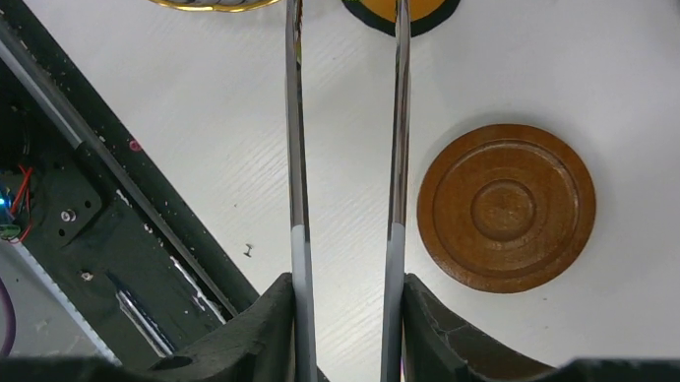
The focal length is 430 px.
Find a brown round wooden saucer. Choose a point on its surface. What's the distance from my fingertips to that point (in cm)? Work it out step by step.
Where the fingertips would meet: pixel (349, 280), depth ≈ 15.0 cm
Brown round wooden saucer: pixel (508, 201), depth ≈ 27.1 cm
Ahead = object depth - fingertip depth = 27.1 - 15.0 = 12.1 cm
Right of the fingertips ≈ 10.0 cm
Down from the fingertips ≈ -3.7 cm
Total distance = √(ahead² + right² + down²) = √(12.1² + 10.0² + (-3.7)²) = 16.1 cm
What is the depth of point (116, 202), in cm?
34.6
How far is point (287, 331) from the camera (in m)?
0.110
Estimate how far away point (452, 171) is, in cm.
27.2
